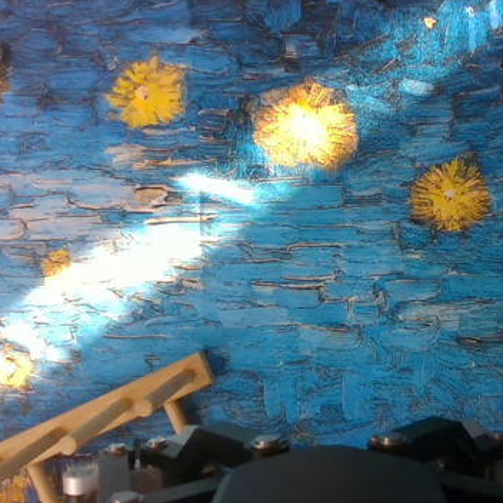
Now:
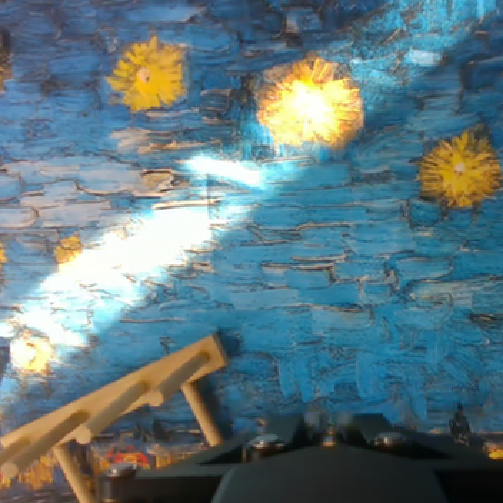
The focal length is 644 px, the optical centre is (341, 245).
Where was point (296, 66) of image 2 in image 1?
[293, 90]
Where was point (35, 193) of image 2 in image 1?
[25, 205]
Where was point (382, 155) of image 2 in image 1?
[374, 178]
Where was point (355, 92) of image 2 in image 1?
[349, 116]
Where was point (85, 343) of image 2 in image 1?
[66, 359]
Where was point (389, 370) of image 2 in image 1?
[375, 392]
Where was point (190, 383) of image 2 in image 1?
[174, 401]
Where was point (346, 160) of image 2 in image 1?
[339, 182]
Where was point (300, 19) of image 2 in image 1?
[299, 45]
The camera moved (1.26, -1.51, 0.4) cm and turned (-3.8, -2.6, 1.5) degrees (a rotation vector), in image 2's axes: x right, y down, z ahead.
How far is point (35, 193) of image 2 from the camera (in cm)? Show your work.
Match in image 1: (25, 205)
Lens distortion: small
Without the rotation = (25, 205) rotated by (3.8, 2.6, -1.5) degrees = (57, 171)
Parallax in x = 57 - 35 = 22 px
Pixels from centre = 57 - 341 = -284 px
Depth = (focal length * move right - pixels from centre * move ahead) / parallax = (644 * 1.26 - (-284) * 0.4) / 22 = (811.44 - (-113.6)) / 22 = 925.04 / 22 = 42.0 cm
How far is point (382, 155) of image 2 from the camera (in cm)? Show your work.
Match in image 1: (374, 178)
Lens distortion: small
Without the rotation = (374, 178) rotated by (3.8, 2.6, -1.5) degrees = (401, 133)
Parallax in y = 133 - 155 = -22 px
Pixels from centre = 133 - 245 = -112 px
Depth = (focal length * move down - pixels from centre * move ahead) / parallax = (644 * (-1.51) - (-112) * 0.4) / (-22) = (-972.44 - (-44.8)) / (-22) = -927.64 / (-22) = 42.2 cm
